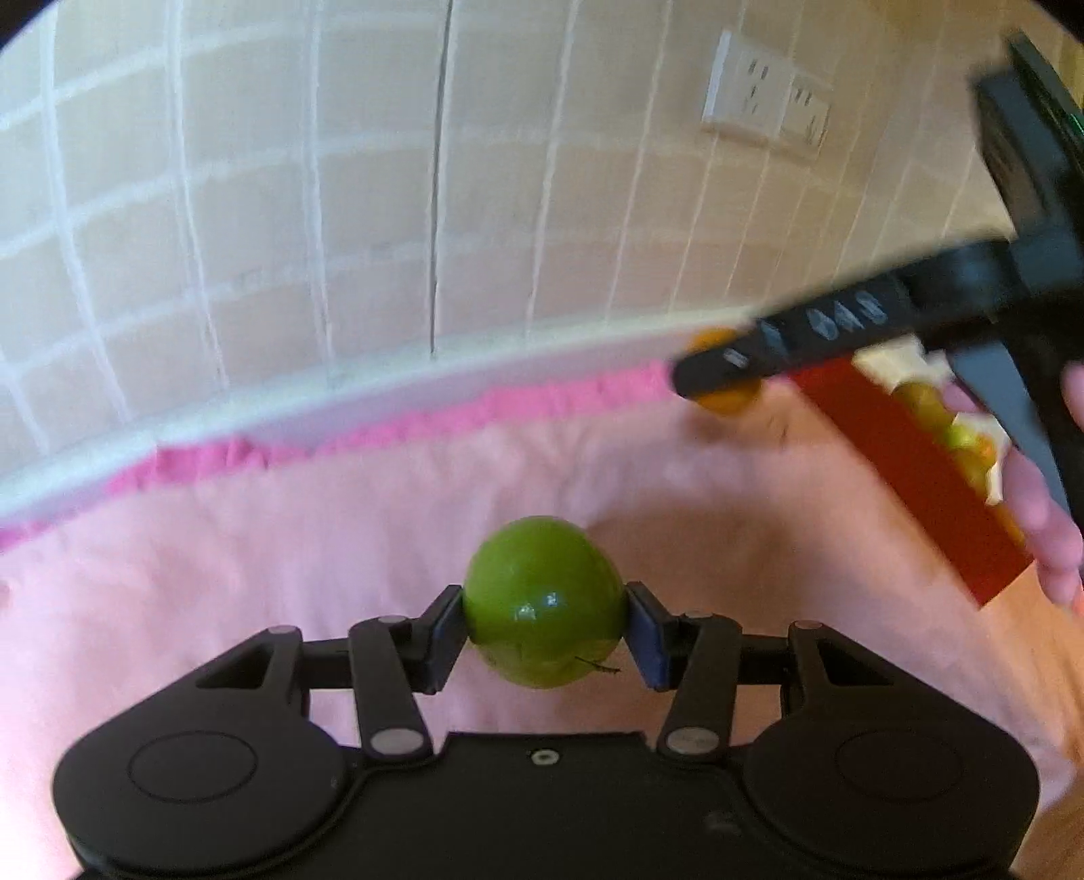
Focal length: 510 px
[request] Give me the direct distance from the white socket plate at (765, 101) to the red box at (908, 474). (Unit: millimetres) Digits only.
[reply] 333
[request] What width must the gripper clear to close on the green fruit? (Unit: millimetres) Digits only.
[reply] 47
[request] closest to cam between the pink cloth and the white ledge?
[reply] pink cloth
